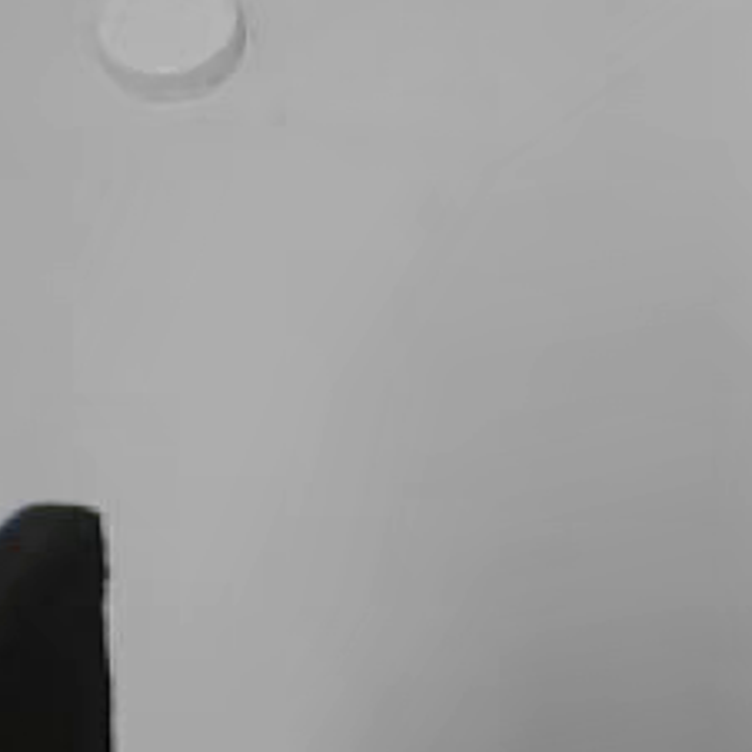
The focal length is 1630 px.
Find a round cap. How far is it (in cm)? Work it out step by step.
Location: (171, 24)
Endpoints: (98, 36), (244, 36)
Apparent size = 244 - 98 = 146 px
True size ≈ 4.0 cm
Depth = focal length * true size / apparent size = 1630 * 4.0 / 146 = 44.7 cm
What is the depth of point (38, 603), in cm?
10.1
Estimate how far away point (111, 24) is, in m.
0.451
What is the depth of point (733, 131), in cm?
43.9
